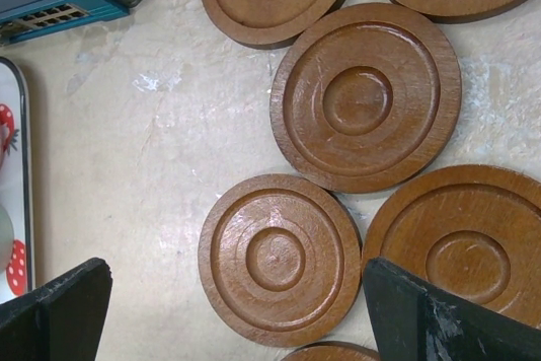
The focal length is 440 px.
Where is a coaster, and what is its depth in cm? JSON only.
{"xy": [368, 81], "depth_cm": 25.6}
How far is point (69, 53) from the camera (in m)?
0.37
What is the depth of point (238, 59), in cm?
30.0
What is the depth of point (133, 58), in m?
0.34
